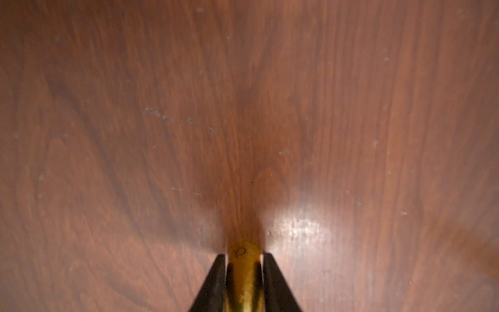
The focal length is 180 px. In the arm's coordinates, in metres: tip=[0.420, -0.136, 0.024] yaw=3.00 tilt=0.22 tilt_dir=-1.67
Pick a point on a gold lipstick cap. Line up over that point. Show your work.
Gold lipstick cap: at (244, 270)
Going straight down, the gripper lands at: (245, 259)
Error right in the picture ~ 0.000 m
Error up in the picture ~ 0.006 m (measured in the arm's xy plane; from this camera angle, the point appears below the landing spot)
Picture right, in the arm's axes = (cos(yaw), sin(yaw)) = (cos(3.00), sin(3.00)) = (-0.990, 0.141)
Picture up, in the arm's axes = (-sin(yaw), cos(yaw)) = (-0.141, -0.990)
Move = error right * picture right + error up * picture up = 0.000 * (-0.990, 0.141) + 0.006 * (-0.141, -0.990) = (-0.001, -0.006) m
New position = tip + move = (0.420, -0.136) + (-0.001, -0.006) = (0.419, -0.142) m
Distance to move = sqrt((-0.001)**2 + (-0.006)**2) = 0.006 m
Lined up already (within 0.02 m)? 0.006 < 0.02, so yes
